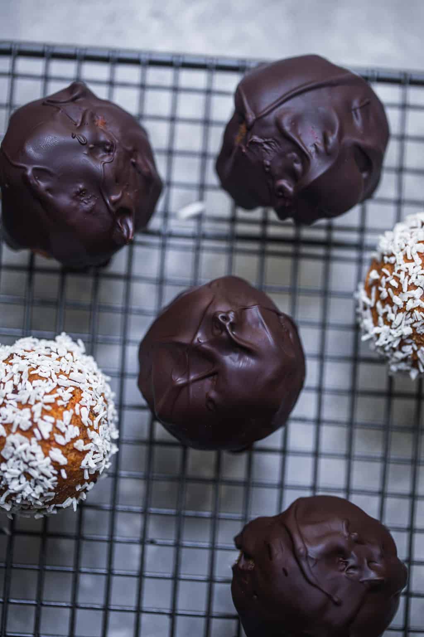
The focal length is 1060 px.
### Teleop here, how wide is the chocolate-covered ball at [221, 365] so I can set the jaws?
0.041 m.

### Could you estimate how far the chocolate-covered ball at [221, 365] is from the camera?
0.255 m.

